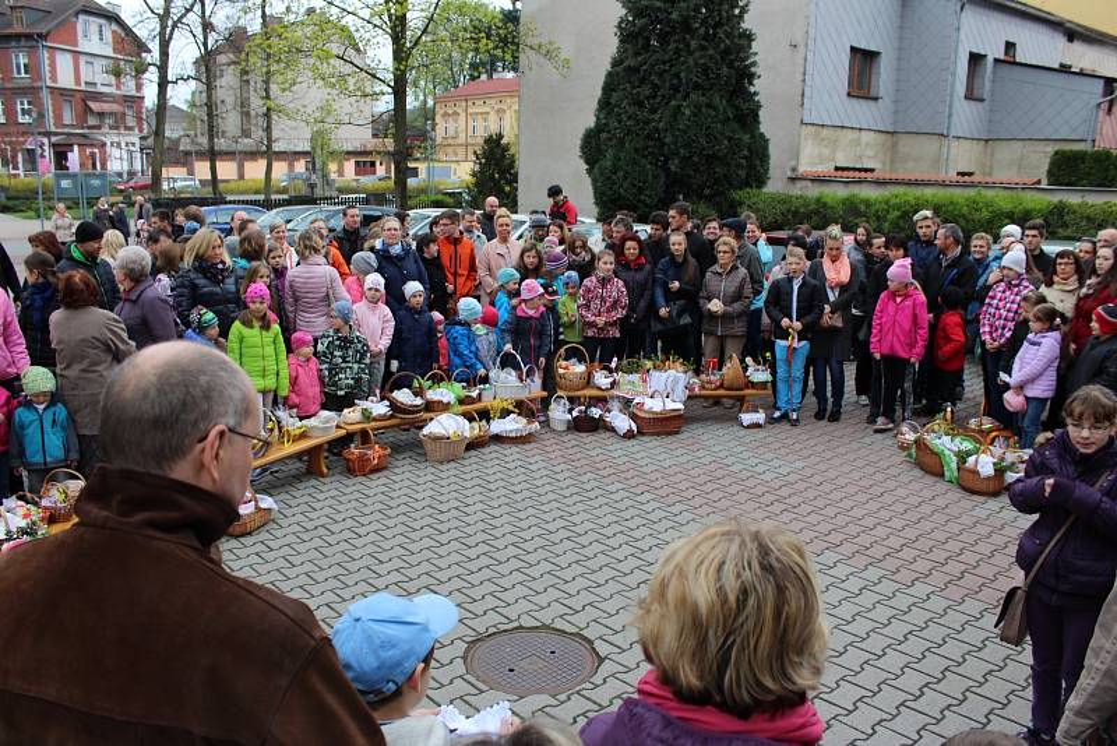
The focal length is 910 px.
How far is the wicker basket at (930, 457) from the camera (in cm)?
889.1
